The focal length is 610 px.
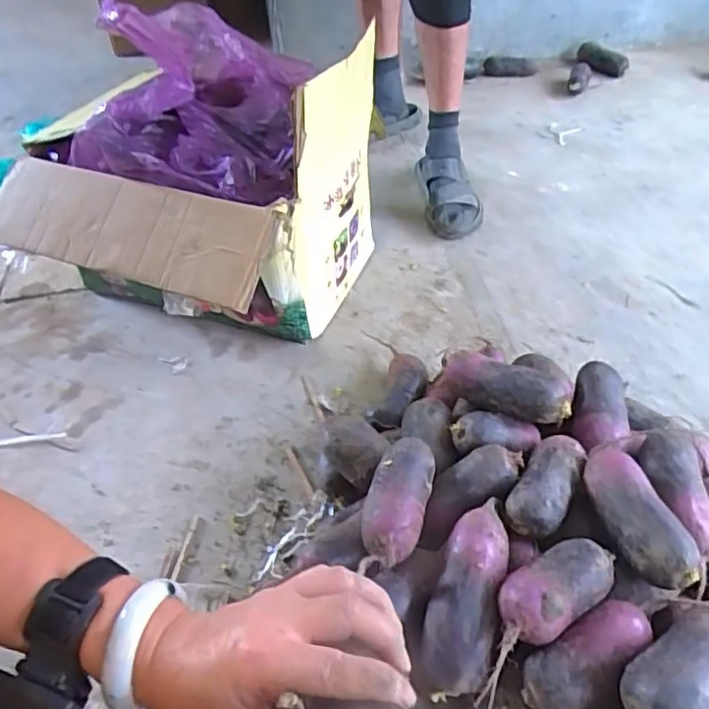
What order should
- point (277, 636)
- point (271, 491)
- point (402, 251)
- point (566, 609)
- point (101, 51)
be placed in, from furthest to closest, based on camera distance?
point (101, 51)
point (402, 251)
point (271, 491)
point (566, 609)
point (277, 636)

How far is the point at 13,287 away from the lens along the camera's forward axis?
1.16 meters

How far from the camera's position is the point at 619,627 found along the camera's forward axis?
54.3cm

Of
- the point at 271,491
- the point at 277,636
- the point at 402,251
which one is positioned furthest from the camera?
the point at 402,251

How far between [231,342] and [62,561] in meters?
0.66

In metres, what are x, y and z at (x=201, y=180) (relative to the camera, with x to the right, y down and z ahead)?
(-0.208, -0.238, 0.831)

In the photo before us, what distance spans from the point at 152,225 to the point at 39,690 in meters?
0.61

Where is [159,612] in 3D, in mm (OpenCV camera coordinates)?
(-112, 148, 357)

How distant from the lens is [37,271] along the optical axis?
117.7cm

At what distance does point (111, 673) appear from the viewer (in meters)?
0.34

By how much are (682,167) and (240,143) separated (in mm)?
987

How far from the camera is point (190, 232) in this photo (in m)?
0.81

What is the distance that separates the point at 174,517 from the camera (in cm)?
80.2

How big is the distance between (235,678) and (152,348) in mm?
777

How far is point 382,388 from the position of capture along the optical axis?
899mm

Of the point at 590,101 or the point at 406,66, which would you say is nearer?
the point at 590,101

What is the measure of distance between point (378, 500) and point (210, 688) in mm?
321

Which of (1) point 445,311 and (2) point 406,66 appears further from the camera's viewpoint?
(2) point 406,66

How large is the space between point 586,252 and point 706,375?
335 millimetres

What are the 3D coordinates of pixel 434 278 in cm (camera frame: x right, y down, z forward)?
(14.4, -13.7, 110.2)

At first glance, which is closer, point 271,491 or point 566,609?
point 566,609

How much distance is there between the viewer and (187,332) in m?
1.04

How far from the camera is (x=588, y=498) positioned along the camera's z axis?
0.64 m
